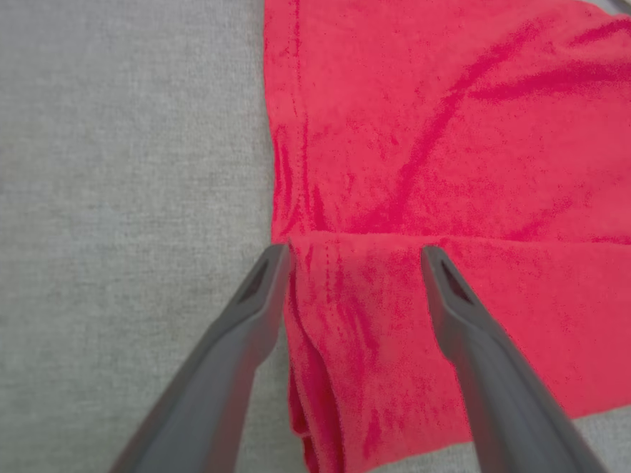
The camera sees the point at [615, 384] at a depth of 146 millimetres.
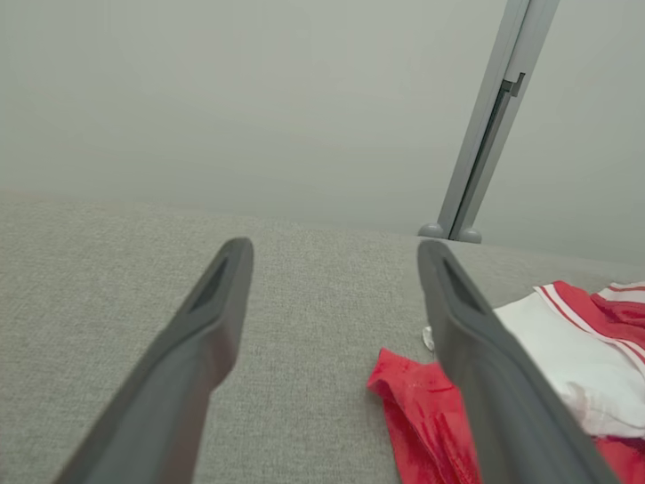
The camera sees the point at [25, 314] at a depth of 263 millimetres.
